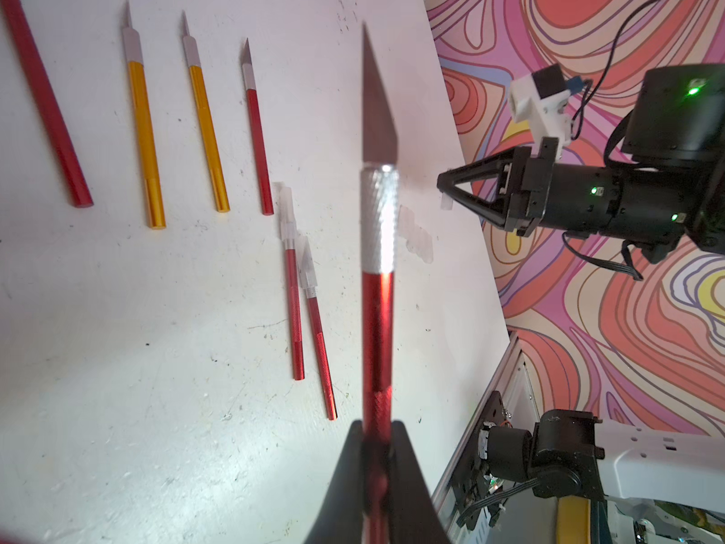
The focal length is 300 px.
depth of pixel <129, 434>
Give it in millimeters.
Approx. 158 millimeters.

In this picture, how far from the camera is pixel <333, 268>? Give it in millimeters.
Approx. 284 millimeters.

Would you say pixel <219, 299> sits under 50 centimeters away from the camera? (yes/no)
Yes.

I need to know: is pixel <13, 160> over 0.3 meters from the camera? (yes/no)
No.

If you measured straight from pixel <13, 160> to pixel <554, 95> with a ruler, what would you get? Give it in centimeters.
Approx. 37.8 centimeters.

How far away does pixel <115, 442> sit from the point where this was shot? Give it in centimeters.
Approx. 15.3 centimeters.

